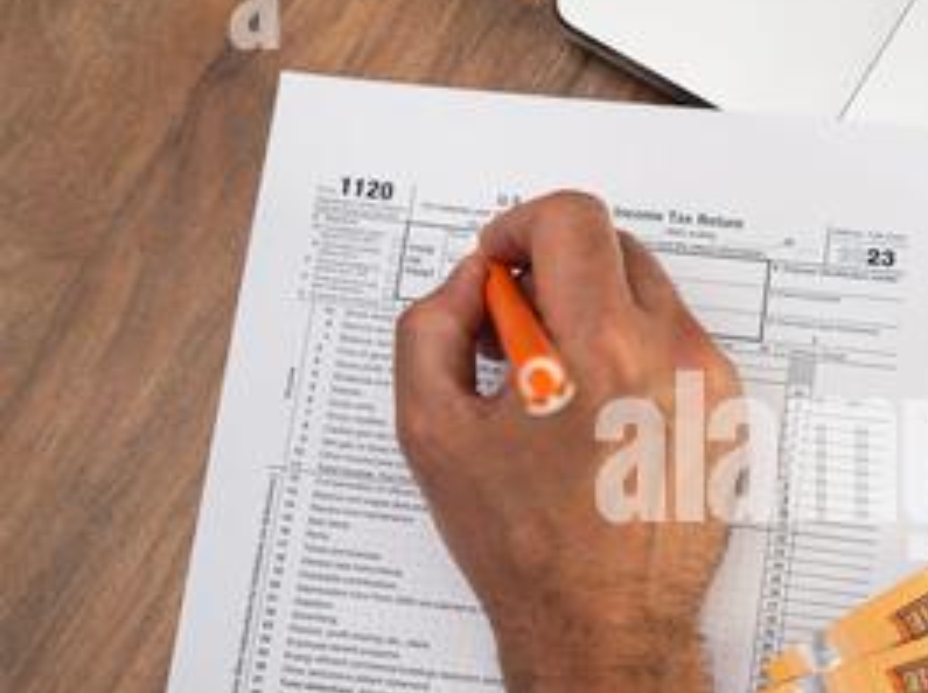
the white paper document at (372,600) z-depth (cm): 76.9
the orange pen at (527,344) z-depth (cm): 73.4
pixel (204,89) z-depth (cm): 80.1
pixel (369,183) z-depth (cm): 79.1
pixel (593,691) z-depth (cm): 74.5
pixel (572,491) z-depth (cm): 74.8
